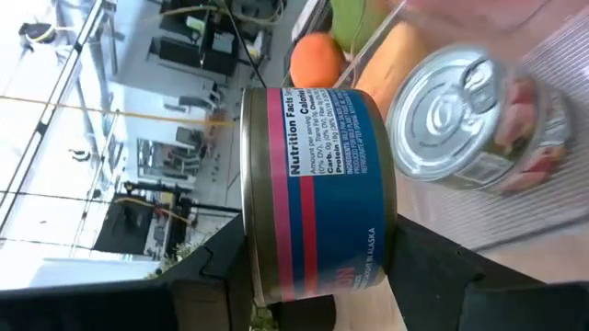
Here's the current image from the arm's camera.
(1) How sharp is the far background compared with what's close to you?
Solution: The background is blurrier.
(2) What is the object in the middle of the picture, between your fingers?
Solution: It is a can with a blue label that has pink and red stripes.
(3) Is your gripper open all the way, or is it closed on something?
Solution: It is closed around an object, with a finger on each side of it.
(4) Measure the width of the held can seen at x=317, y=192 from the image. Measure in cm.
Solution: Just about 4.3 cm.
